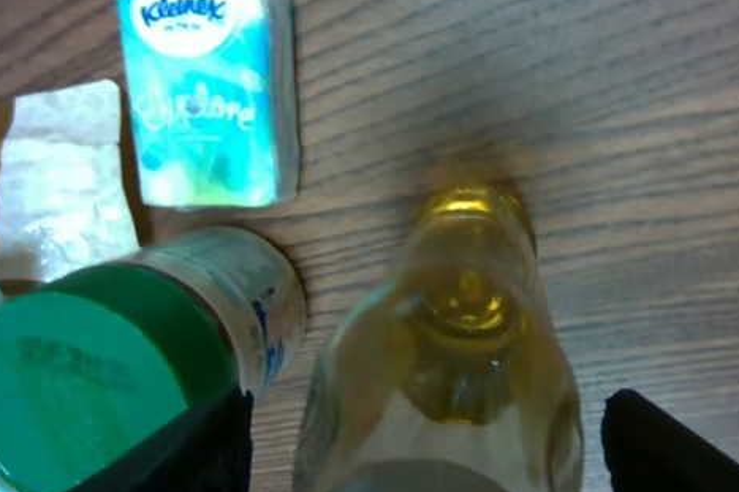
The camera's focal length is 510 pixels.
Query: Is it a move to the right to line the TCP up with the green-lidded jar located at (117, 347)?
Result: No
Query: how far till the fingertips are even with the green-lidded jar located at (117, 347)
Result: 0.03 m
